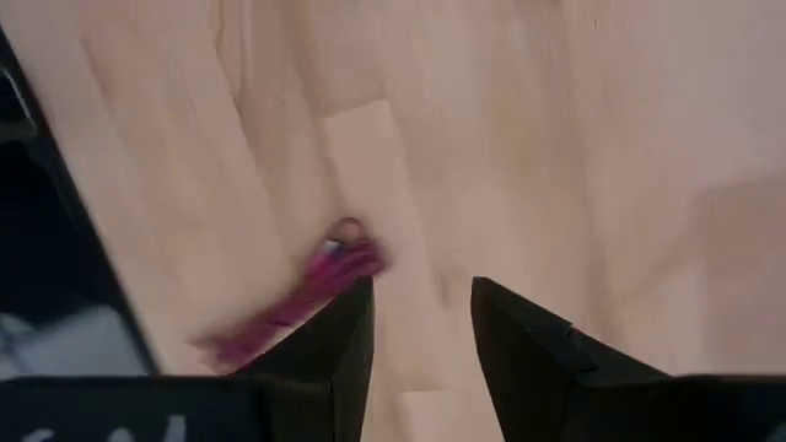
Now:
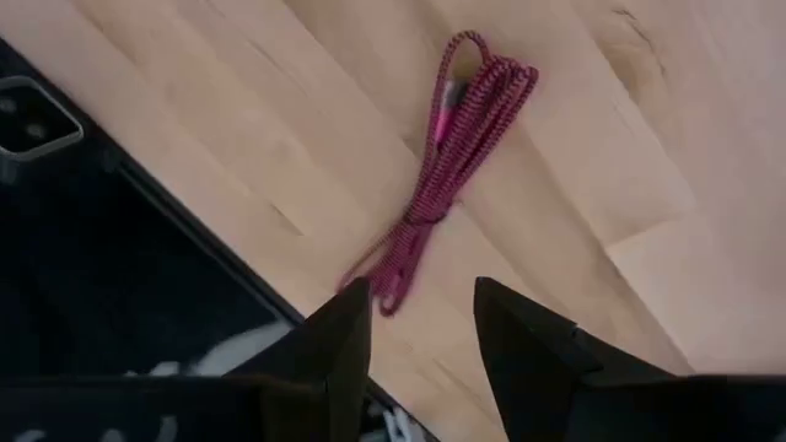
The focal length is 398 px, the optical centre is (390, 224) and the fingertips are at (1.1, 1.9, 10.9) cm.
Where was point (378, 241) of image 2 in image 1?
[240, 323]
